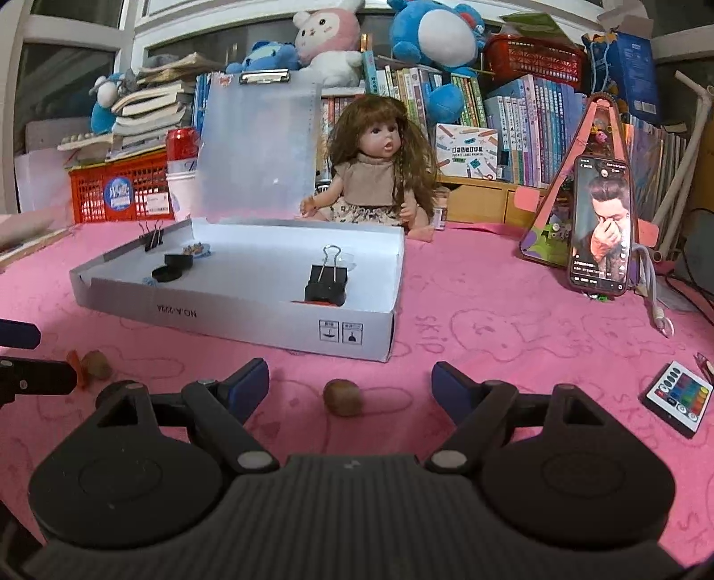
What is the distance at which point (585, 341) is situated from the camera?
230 millimetres

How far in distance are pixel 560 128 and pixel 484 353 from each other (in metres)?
0.589

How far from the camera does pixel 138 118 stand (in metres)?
0.541

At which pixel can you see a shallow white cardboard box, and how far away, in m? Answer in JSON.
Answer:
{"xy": [250, 312], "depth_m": 0.207}

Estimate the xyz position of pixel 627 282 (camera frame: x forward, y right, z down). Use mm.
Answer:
(286, 316, -2)

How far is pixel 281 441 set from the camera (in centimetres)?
14.6

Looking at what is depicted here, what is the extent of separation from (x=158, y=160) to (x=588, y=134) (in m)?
0.753

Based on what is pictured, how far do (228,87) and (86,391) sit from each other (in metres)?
0.599

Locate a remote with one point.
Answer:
(678, 396)

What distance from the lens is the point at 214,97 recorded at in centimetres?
53.6

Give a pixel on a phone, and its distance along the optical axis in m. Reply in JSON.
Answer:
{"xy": [602, 227], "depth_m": 0.309}

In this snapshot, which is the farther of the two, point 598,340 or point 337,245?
point 337,245

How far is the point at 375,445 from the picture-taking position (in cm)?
14.7

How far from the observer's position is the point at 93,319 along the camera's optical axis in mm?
229

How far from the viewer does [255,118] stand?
0.550 metres

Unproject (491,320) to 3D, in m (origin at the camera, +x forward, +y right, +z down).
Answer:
(0.265, 0.118, 0.031)

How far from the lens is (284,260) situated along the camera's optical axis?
36.7 cm

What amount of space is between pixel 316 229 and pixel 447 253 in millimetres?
177

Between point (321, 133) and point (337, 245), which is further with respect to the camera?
point (321, 133)

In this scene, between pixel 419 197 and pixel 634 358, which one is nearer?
pixel 634 358
